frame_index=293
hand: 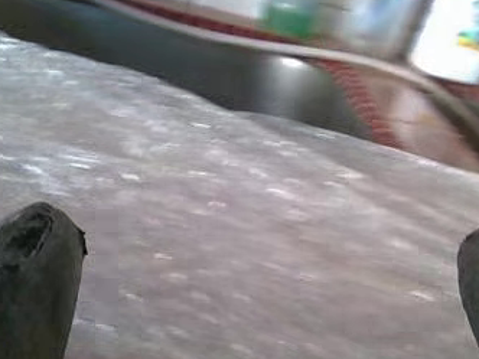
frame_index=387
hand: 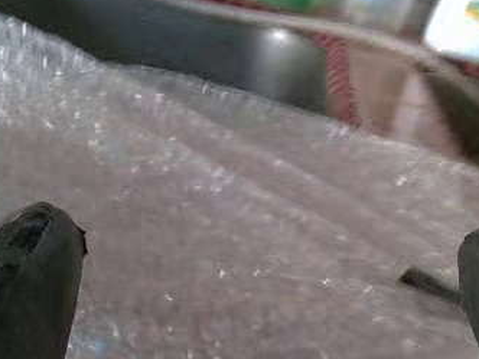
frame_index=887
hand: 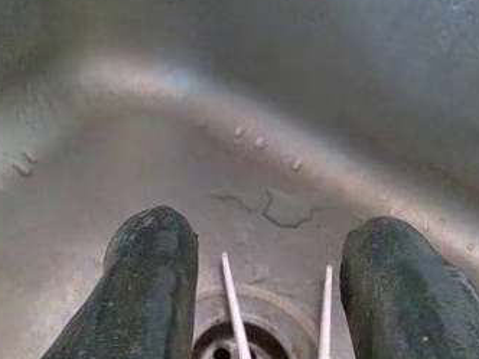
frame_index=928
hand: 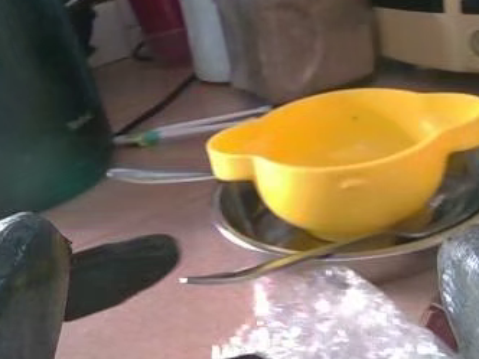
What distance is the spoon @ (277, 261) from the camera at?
Close to 10.5 inches.
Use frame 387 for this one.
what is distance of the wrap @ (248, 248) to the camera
Close to 7.9 inches.
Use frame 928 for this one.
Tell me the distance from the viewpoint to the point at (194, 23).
Somewhere near 24.0 inches.
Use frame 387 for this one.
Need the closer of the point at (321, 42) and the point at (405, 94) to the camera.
Going with the point at (405, 94).
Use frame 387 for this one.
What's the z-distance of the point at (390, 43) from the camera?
Looks like 22.6 inches.
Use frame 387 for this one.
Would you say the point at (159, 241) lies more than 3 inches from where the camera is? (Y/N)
Y.
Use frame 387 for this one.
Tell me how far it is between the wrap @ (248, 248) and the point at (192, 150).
Roughly 2.2 inches in a straight line.
